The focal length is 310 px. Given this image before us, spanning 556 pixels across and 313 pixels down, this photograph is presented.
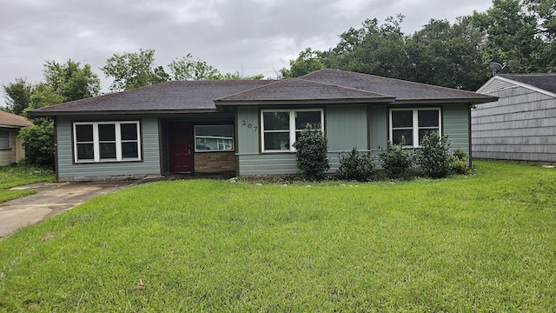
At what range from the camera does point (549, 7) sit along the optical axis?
19.1 metres

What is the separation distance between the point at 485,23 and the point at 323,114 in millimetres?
19534

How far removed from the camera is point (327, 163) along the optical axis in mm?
8938

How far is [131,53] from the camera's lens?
29.5 meters

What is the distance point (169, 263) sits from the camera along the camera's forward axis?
3.25 meters

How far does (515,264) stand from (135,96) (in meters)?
11.9

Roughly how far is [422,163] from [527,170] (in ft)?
12.3

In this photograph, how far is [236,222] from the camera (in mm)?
4602

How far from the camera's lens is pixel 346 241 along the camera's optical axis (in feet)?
12.4

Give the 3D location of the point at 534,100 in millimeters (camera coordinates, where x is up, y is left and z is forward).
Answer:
(2181, -9990, 11953)

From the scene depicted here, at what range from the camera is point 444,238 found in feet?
12.6

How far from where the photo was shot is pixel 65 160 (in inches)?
404

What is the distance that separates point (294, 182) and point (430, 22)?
28.2 m

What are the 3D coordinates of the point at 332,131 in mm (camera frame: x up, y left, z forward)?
(756, -1659, 9383)

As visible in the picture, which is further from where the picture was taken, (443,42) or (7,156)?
(443,42)

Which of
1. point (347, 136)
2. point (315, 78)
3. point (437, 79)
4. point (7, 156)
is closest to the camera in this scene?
point (347, 136)

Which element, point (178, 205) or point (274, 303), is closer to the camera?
point (274, 303)

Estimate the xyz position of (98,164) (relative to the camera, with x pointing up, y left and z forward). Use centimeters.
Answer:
(-28, 607, 1040)

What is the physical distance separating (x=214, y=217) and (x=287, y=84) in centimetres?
641

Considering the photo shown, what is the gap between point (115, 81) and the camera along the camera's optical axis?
29688 millimetres

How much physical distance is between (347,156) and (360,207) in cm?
372

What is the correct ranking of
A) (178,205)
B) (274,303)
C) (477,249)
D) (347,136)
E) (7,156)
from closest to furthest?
(274,303) < (477,249) < (178,205) < (347,136) < (7,156)

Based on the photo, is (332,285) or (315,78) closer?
(332,285)
